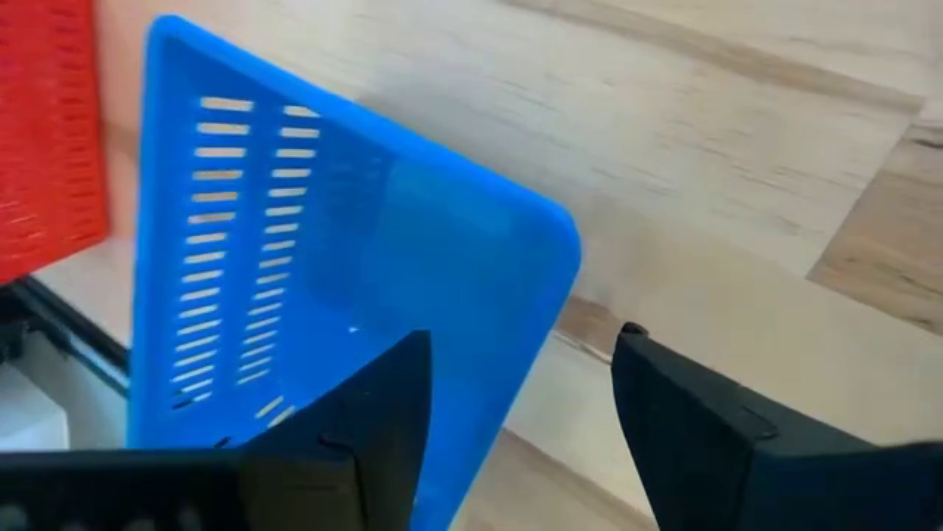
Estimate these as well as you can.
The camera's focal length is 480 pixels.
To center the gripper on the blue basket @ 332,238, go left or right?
Left.
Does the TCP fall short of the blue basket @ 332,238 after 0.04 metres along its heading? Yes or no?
Yes.
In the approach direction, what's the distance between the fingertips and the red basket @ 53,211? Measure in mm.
126 millimetres.
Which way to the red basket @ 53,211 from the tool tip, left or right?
Left.
